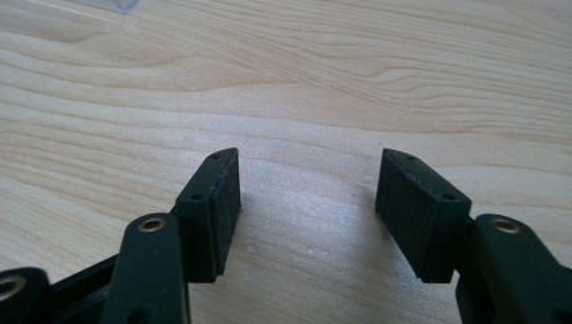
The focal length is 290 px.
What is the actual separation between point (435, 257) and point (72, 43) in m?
0.190

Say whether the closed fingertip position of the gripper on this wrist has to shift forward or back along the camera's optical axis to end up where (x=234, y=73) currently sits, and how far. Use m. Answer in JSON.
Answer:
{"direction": "forward", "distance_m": 0.032}

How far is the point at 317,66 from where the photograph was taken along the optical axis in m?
0.147

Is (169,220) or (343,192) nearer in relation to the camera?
(169,220)

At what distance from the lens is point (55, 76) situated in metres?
0.142

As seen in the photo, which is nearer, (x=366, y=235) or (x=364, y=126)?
(x=366, y=235)

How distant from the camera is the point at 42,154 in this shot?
12.2 centimetres

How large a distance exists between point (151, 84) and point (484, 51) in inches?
6.75

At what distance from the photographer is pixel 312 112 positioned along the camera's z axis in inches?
5.26

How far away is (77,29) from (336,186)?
16.2 centimetres

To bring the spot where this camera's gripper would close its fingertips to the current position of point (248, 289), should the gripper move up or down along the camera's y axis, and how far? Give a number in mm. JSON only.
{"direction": "down", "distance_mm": 36}

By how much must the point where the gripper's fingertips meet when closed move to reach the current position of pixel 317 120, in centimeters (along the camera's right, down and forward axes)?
(0.6, -2.5, 1.9)

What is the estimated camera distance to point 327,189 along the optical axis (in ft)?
0.379

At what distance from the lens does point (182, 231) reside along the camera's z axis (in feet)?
0.218

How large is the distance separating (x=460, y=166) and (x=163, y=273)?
4.72 inches

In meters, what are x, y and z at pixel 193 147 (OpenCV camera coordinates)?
(-0.039, -0.006, 0.124)

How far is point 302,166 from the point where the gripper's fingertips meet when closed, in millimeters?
9

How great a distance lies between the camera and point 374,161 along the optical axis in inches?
4.82

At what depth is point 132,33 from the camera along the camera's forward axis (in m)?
0.158

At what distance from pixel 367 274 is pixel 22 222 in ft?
0.418

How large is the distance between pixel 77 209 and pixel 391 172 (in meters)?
0.114

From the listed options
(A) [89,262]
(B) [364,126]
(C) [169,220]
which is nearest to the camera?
(C) [169,220]

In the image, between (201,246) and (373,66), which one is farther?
(373,66)

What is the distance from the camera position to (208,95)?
13.8 cm

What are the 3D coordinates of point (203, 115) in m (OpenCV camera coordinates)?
(-0.037, -0.021, 0.132)

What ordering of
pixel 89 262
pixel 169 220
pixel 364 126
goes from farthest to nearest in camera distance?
pixel 364 126
pixel 89 262
pixel 169 220

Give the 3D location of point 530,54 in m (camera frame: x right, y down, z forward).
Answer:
(0.129, -0.056, 0.153)
